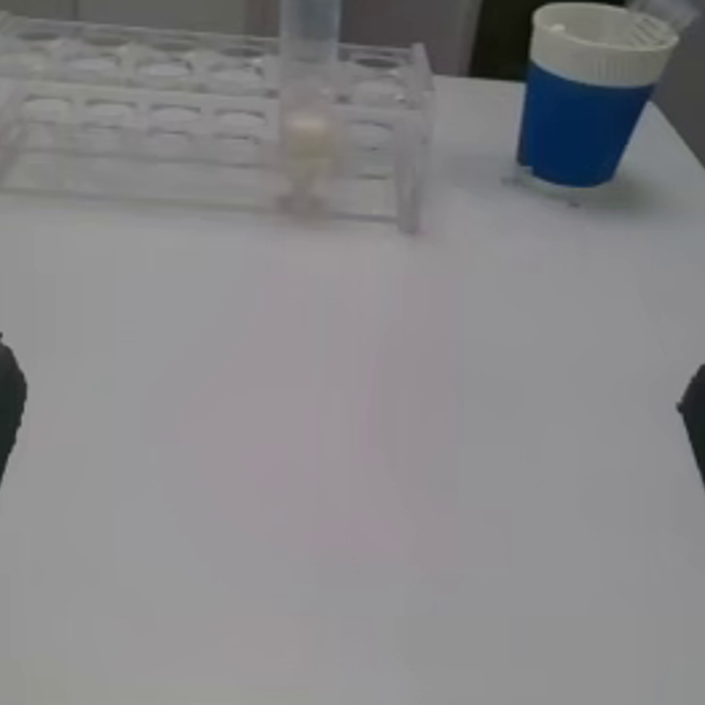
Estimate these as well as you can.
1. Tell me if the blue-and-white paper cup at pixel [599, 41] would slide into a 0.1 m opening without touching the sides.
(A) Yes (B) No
A
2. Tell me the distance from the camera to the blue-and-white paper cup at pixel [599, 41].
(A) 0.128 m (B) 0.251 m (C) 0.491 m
C
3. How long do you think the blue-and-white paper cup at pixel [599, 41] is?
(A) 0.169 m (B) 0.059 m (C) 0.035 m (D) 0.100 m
D
